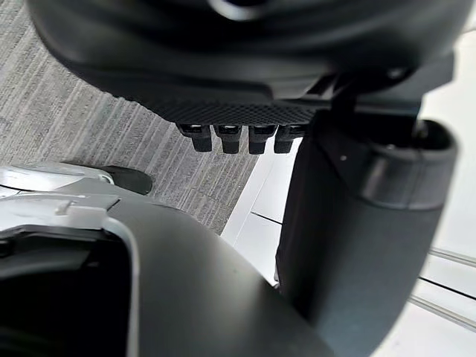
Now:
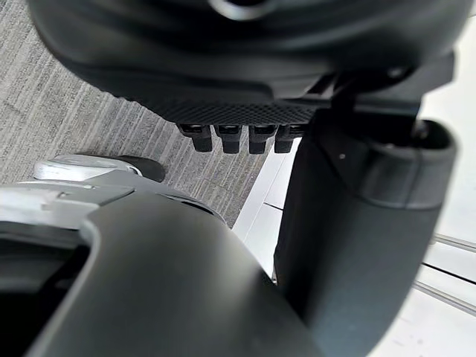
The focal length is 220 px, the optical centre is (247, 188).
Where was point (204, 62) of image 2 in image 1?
on the gripper
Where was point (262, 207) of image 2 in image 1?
[249, 217]
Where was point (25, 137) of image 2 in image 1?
[9, 145]
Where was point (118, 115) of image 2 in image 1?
[106, 125]
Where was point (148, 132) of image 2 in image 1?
[136, 141]
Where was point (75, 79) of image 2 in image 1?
[63, 89]
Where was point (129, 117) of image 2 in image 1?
[116, 127]
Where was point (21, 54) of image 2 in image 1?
[9, 63]
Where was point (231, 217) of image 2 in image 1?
[218, 226]
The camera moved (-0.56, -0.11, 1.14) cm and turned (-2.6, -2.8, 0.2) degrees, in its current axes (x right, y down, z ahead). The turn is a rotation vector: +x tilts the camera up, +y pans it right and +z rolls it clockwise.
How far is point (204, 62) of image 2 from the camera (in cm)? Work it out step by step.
In image 1: it moves with the camera, so can't triangulate
Depth by eye ≈ 4.5 cm
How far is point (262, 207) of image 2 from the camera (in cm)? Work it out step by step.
In image 1: (249, 217)
Lens distortion: small
Corrected for the turn = (249, 217) rotated by (2.6, 2.8, -0.2) degrees = (260, 207)
Shift in x = 260 − 262 = -2 px, too small to triangulate
Depth by eye ≈ 59.7 cm
